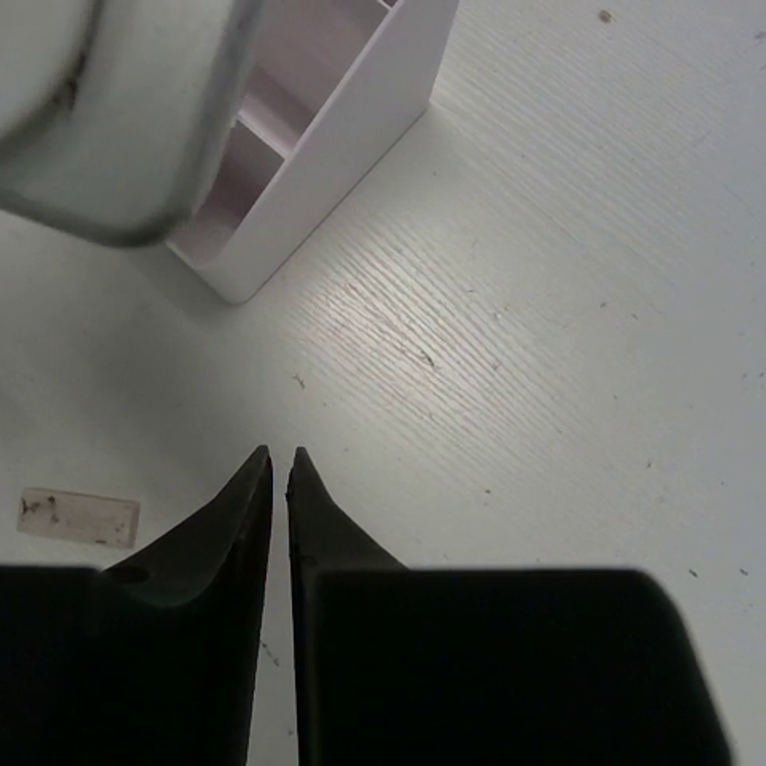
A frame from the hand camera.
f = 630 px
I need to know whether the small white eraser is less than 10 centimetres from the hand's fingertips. No.
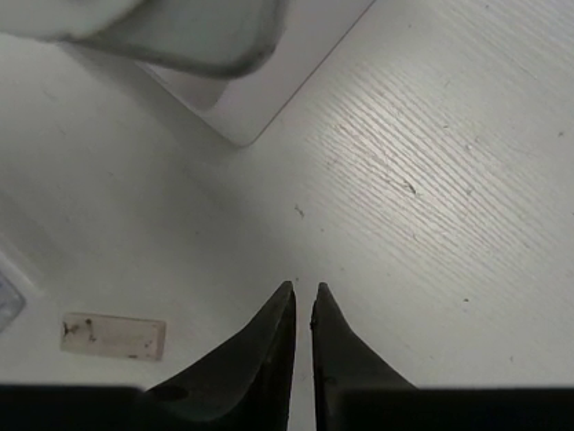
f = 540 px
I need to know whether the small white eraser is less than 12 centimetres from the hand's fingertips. No.
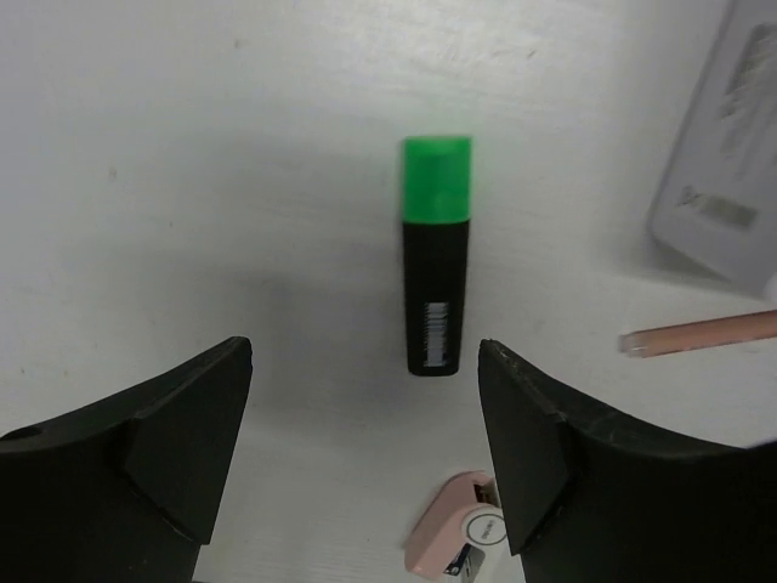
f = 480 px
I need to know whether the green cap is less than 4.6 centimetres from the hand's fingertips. No.
